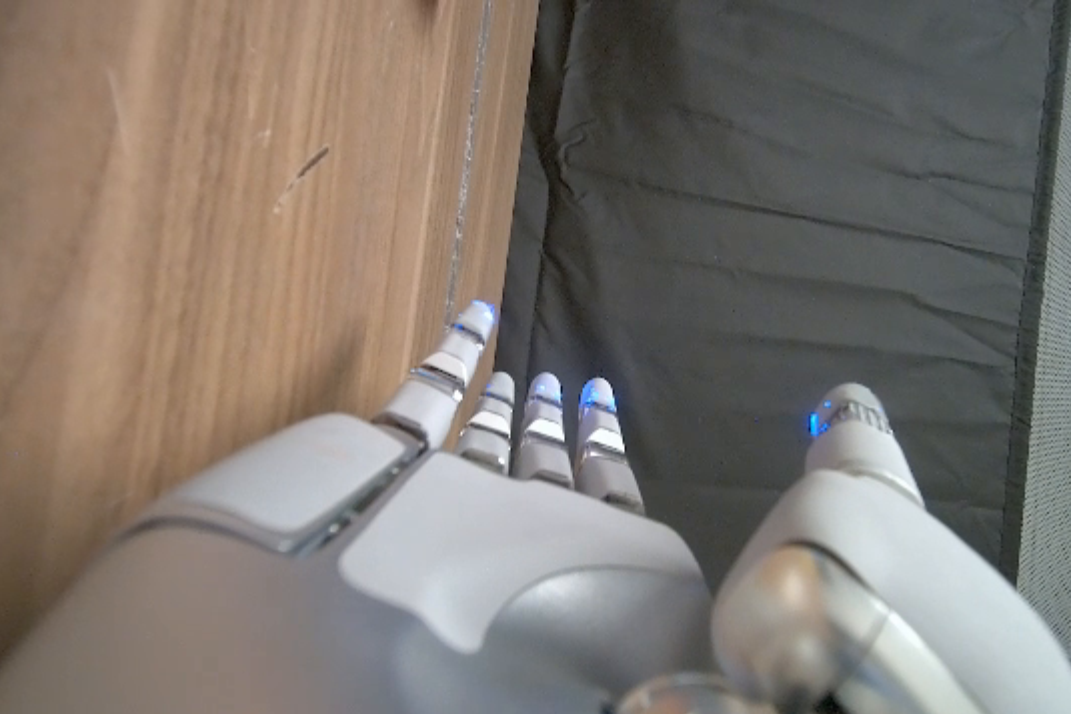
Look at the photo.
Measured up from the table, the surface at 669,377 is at 243 millimetres.
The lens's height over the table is 93 millimetres.
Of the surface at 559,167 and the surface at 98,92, the surface at 98,92 is lower.
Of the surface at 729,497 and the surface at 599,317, the surface at 729,497 is higher.
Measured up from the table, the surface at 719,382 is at 316 millimetres.
